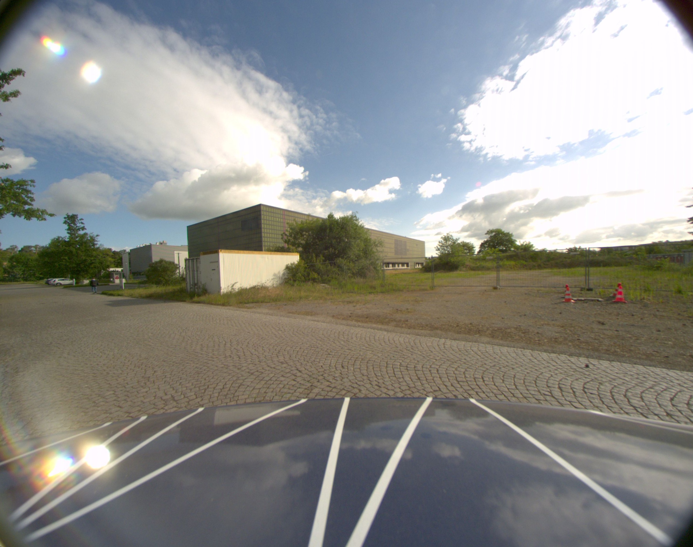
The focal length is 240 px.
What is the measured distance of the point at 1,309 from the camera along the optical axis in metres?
14.4

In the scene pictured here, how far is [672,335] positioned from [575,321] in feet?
5.16

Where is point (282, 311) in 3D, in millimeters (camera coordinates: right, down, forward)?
(-2601, 1402, 9683)

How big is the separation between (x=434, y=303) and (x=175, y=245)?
2735 inches

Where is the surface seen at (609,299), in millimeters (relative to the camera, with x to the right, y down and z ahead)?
(9654, 836, 8959)

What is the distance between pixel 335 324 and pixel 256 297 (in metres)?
6.86

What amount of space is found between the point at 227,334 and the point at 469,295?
35.8 ft

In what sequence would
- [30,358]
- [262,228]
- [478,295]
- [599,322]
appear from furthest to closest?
[262,228] > [478,295] > [599,322] > [30,358]

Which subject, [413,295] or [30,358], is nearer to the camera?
[30,358]

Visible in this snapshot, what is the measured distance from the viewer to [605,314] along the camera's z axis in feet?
23.3

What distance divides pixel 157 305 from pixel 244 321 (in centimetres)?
837

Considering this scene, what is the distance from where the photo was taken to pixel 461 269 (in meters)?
48.4

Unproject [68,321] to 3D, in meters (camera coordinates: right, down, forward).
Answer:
(-10.91, 1.75, 9.50)

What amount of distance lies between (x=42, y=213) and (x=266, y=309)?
9162 millimetres

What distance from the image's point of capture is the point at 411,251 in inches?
2960

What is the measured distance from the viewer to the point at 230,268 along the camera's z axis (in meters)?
14.3

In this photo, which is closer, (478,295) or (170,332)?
(170,332)

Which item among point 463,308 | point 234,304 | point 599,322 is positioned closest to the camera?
point 599,322

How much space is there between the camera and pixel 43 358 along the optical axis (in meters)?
5.18

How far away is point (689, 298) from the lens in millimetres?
8785

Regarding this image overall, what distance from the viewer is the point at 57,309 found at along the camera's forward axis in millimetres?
13347

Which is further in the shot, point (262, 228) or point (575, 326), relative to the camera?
point (262, 228)

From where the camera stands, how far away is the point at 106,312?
11.1m
